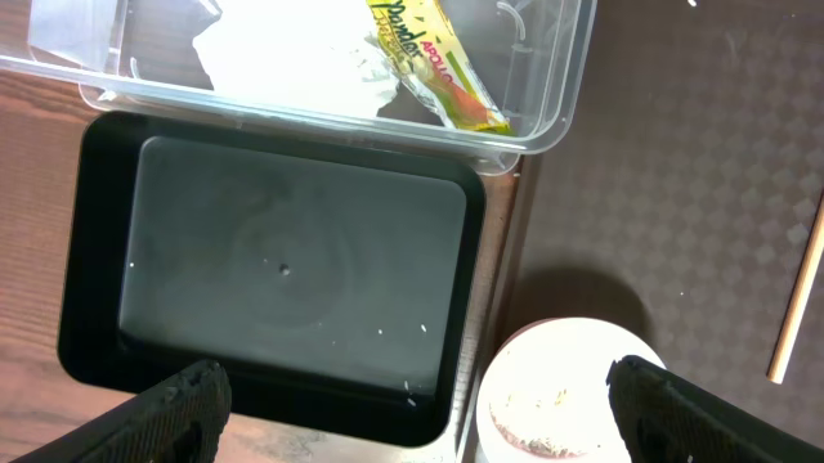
Prompt: can u tell if the black tray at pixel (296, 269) is left or right of gripper
(1) left
(2) right
Response: 1

Prompt: Calculate the end-effector-frame translation, excluding approach, that aligns the gripper with the yellow-green wrapper.
(1) right 12 mm, then down 50 mm
(2) right 12 mm, then up 50 mm
Response: 2

Prompt: Before grasping the crumpled tissue, should you move the gripper right?
(1) No
(2) Yes
Response: 1

Prompt: Tell me how much farther the gripper must advance to line up with the black tray.
(1) 195 mm
(2) 827 mm
(3) 401 mm
Response: 1

